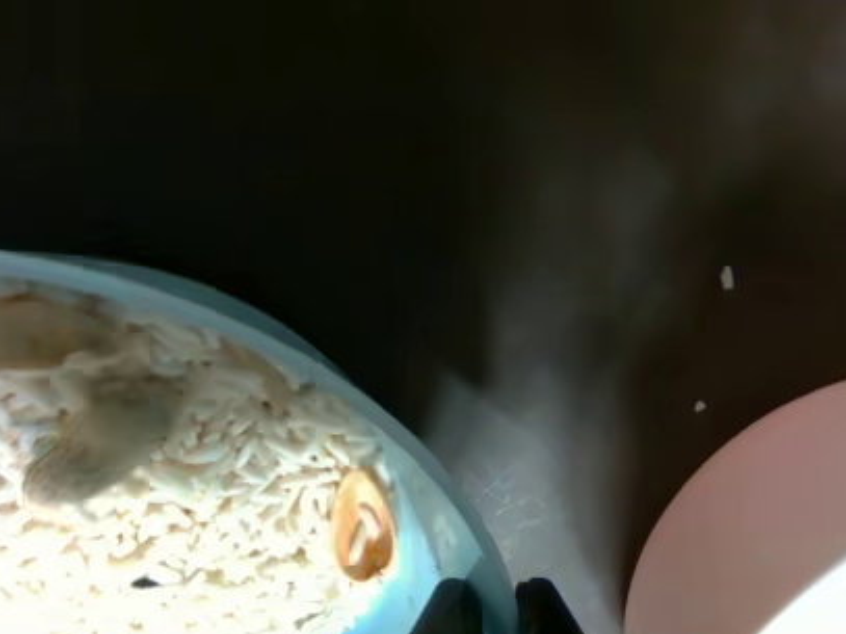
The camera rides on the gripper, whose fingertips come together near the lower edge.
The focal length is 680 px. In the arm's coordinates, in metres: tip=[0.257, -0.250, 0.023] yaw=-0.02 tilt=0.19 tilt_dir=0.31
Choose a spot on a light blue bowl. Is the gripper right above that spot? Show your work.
Light blue bowl: at (443, 543)
Going straight down, the gripper lands at: (453, 497)
Gap right in the picture ≈ -0.003 m
Gap up in the picture ≈ 0.003 m
Picture right, in the arm's axes = (cos(yaw), sin(yaw)) = (cos(-0.02), sin(-0.02)) = (1.000, -0.020)
Picture up, in the arm's axes = (-sin(yaw), cos(yaw)) = (0.020, 1.000)
Move = gap right × picture right + gap up × picture up = -0.003 × (1.000, -0.020) + 0.003 × (0.020, 1.000) = (-0.003, 0.003) m
Target = tip + move = (0.257, -0.250) + (-0.003, 0.003) = (0.254, -0.247) m
Distance to move = √((-0.003)² + 0.003²) = 0.004 m
Lined up (within 0.02 m)? 0.004 < 0.02, so yes
